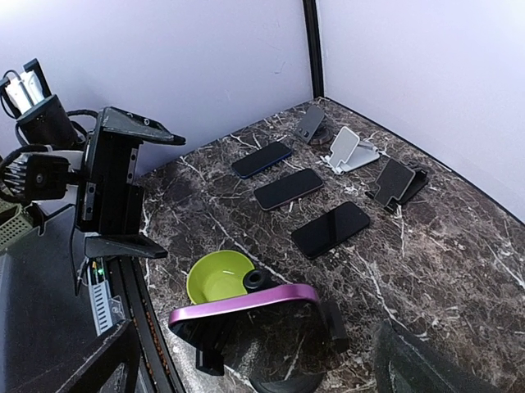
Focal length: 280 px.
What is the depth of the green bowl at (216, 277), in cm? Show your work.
Real size ≈ 11.1 cm
Opposite edges: (187, 282), (253, 268)
Size in the image = √((253 − 187)² + (282 − 268)²) = 67 px
Distance from the camera = focal length × real size ÷ size in the image = 280 × 11.1 ÷ 67 = 46.4 cm
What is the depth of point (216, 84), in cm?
77.2
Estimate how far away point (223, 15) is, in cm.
65.6
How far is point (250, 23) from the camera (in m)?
0.703
